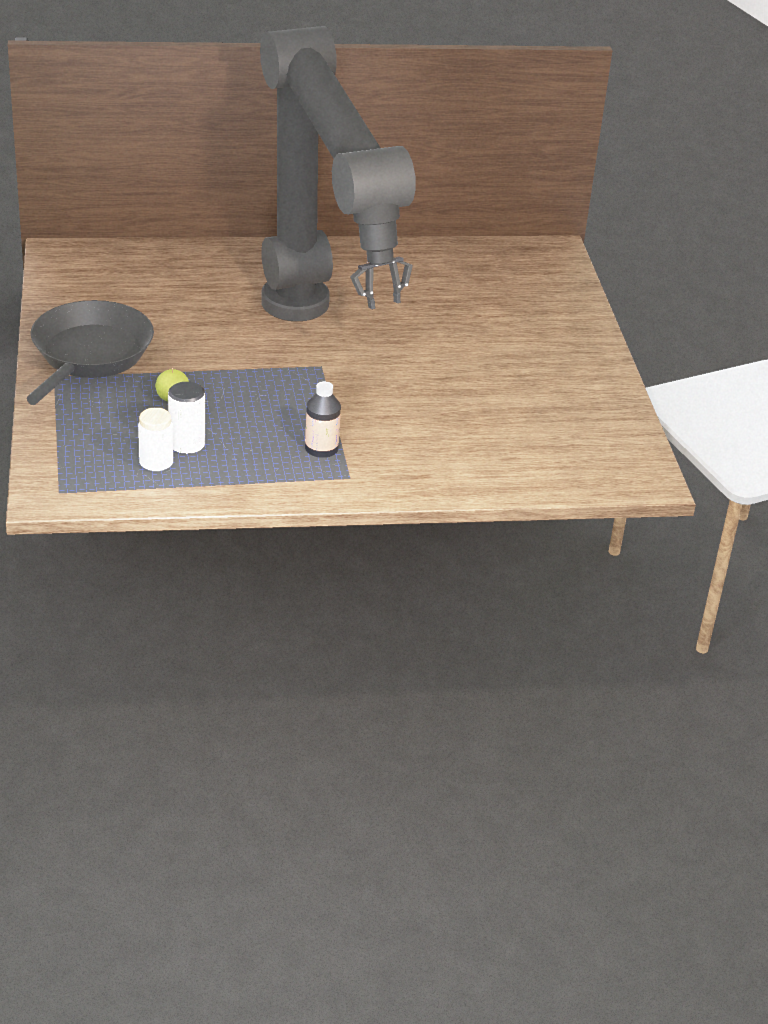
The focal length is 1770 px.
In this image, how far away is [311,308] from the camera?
363.0 cm

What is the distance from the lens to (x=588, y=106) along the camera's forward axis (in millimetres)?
3817

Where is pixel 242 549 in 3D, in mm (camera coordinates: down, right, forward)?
(90, -338, 4227)

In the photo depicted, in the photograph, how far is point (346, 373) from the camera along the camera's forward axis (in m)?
3.501

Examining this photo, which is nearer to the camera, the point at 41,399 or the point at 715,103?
the point at 41,399

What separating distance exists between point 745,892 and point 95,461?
1519mm

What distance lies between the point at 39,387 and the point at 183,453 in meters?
0.297

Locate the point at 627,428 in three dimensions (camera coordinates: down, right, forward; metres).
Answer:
(-0.161, 0.470, 3.411)

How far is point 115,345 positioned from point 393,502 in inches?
28.41

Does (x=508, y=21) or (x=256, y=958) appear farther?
(x=508, y=21)

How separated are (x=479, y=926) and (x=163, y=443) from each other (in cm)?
110.0

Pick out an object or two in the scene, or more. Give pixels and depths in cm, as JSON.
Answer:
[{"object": "can", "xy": [187, 416], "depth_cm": 319.6}, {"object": "pan", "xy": [89, 341], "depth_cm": 352.5}]

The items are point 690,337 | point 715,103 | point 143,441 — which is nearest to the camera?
point 143,441

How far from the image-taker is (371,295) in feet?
10.491

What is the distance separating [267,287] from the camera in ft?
12.059

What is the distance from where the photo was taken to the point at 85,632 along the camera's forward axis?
3.959 metres

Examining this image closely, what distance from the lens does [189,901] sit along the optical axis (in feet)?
11.076

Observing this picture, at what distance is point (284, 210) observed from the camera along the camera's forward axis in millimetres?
3535
